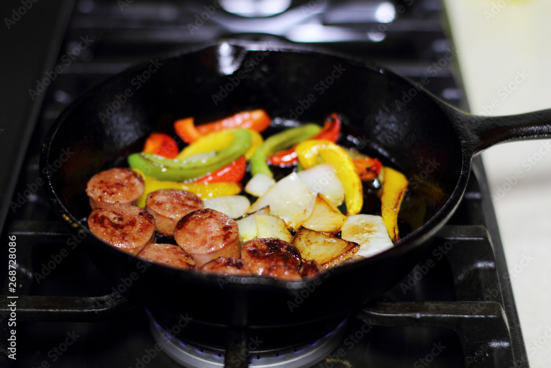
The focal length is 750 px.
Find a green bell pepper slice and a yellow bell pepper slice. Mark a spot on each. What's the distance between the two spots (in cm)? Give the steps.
Green bell pepper slice: at (190, 165), depth: about 43.4 cm
Yellow bell pepper slice: at (187, 186), depth: about 43.5 cm
Offset across the image: about 1.2 cm
Depth offset = 43.5 - 43.4 = 0.1 cm
Total distance = sqrt(offset across the image^2 + depth offset^2) = sqrt(1.2^2 + 0.1^2) = 1.2 cm
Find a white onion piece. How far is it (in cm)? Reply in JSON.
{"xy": [287, 201], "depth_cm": 41.2}
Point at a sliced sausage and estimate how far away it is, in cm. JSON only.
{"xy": [123, 227], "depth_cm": 36.9}
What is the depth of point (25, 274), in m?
0.39
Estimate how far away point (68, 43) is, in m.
0.54
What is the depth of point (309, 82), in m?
0.48
